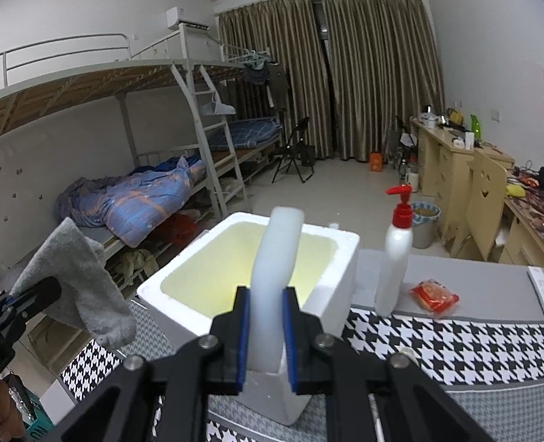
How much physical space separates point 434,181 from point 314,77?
2.269m

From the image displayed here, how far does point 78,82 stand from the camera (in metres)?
1.008

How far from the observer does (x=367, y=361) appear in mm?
67

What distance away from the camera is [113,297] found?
15.7 centimetres

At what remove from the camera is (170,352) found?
1.042 ft

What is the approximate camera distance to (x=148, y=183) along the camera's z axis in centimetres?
151.0

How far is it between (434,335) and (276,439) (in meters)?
0.263

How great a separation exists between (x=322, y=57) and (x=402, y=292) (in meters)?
3.703

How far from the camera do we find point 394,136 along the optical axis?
9.397 ft

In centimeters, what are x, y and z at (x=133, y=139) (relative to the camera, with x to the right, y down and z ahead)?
(-148.6, -89.5, 227.3)

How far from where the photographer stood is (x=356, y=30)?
8.481 ft

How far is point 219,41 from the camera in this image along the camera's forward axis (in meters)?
3.284

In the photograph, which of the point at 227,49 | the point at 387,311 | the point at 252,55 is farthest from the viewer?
the point at 227,49

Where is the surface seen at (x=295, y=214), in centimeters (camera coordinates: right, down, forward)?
(1.5, -0.4, 15.9)

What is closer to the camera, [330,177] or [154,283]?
[154,283]

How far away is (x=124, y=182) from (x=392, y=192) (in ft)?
5.949

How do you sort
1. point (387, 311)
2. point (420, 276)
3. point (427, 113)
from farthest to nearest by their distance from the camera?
point (427, 113)
point (420, 276)
point (387, 311)

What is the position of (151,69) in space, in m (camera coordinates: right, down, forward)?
(-0.925, -1.194, 1.495)

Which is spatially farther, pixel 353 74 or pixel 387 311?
pixel 353 74

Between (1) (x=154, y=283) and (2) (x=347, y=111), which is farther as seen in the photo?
(2) (x=347, y=111)

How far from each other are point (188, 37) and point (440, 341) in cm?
403.9

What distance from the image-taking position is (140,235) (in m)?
1.270
